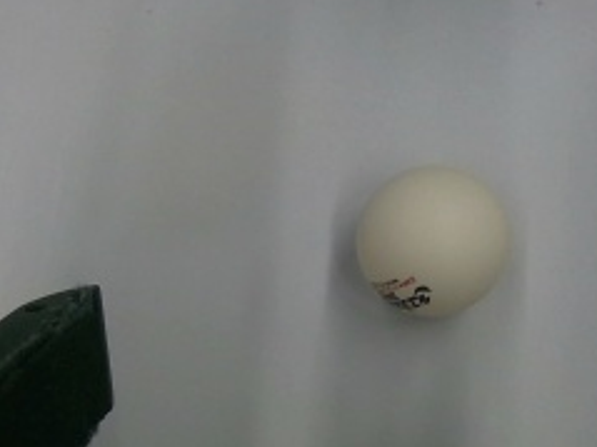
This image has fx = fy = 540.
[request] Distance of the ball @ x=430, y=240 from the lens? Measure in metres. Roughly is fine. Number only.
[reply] 0.13
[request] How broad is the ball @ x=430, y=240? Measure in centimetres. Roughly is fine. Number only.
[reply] 4
